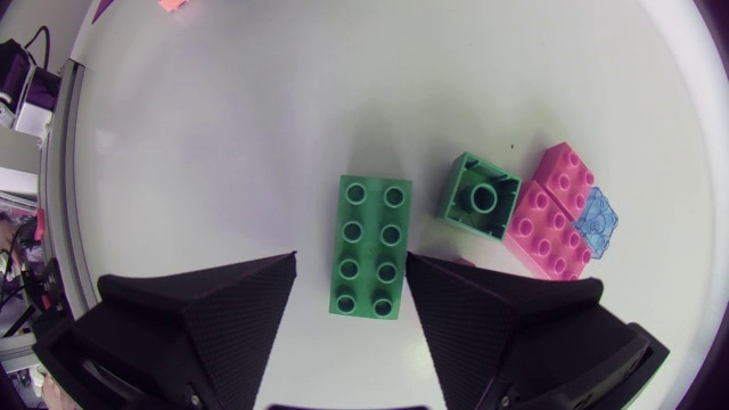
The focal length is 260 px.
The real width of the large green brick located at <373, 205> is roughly 0.03 m.
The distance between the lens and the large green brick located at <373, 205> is 0.11 m.
